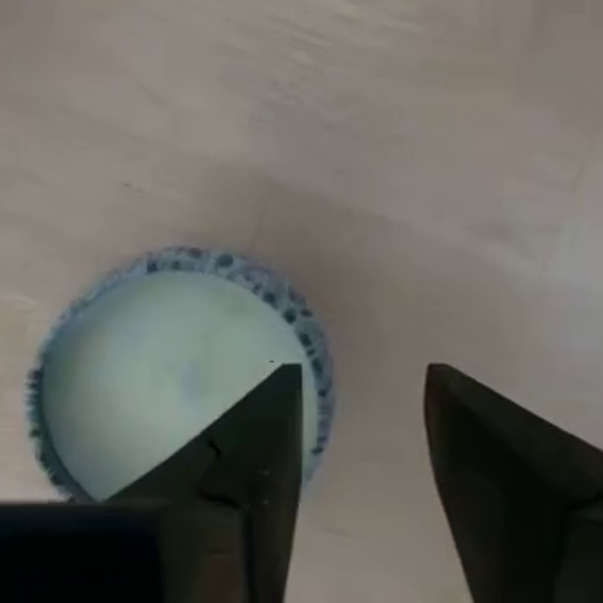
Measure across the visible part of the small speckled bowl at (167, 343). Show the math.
Real size ≈ 5.8 cm
Opposite edges: (29, 385), (328, 355)
Apparent size = √((328 - 29)² + (385 - 355)²) = 301 px
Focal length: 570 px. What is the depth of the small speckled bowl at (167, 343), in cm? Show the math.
Depth = focal length × real size / apparent size = 570 × 5.8 / 301 = 11.0 cm
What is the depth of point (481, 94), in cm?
13.8
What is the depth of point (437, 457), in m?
0.096
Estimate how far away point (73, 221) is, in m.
0.143
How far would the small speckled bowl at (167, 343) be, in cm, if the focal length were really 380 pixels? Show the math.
Depth = focal length × real size / apparent size = 380 × 5.8 / 301 = 7.3 cm
